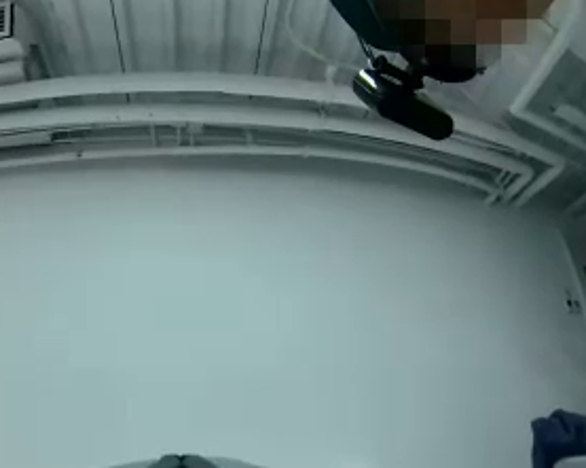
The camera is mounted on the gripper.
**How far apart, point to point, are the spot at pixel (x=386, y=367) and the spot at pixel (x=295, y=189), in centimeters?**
About 98.5 centimeters.

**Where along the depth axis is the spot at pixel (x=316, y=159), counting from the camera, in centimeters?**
Approximately 196.3 centimeters.

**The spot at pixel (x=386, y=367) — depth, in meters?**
Looks like 1.373 meters.

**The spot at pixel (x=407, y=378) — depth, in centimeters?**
That's 137.7 centimeters.

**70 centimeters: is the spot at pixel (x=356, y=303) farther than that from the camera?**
Yes

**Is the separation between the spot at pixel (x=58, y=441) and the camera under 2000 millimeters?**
Yes

